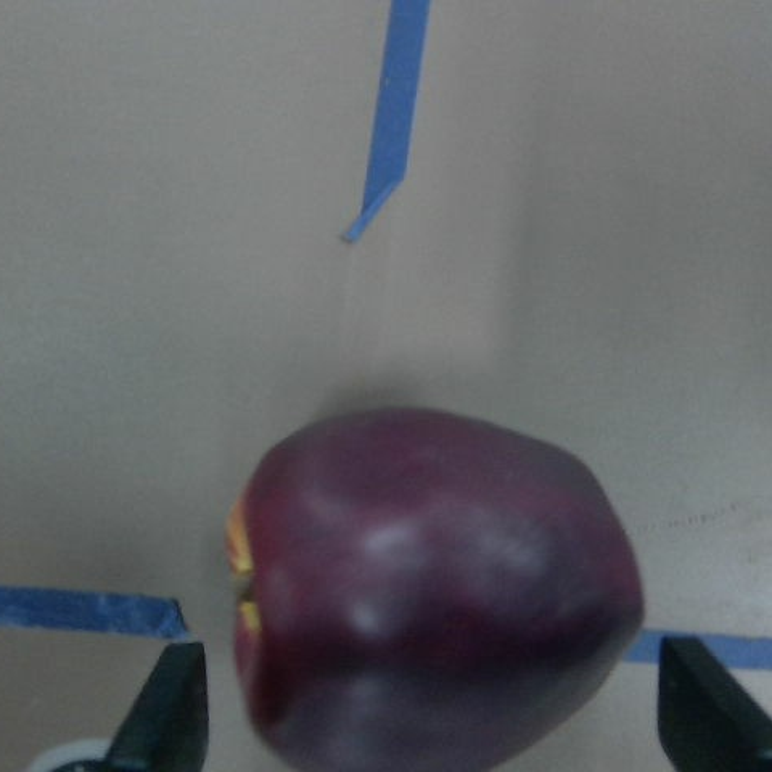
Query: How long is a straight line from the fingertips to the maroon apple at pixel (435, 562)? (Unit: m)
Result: 0.033m
